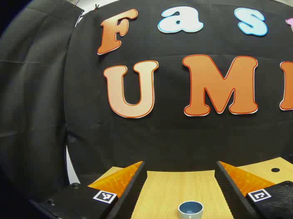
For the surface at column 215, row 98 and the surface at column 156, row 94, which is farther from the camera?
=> I'd go with the surface at column 156, row 94.
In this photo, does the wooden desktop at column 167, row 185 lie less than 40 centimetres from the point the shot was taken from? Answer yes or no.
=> No.
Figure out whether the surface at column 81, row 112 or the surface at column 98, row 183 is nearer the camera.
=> The surface at column 98, row 183, by the look of it.
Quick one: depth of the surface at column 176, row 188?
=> It's roughly 53.1 centimetres from the lens.
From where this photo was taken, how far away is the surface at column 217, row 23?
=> 59.8 centimetres from the camera.
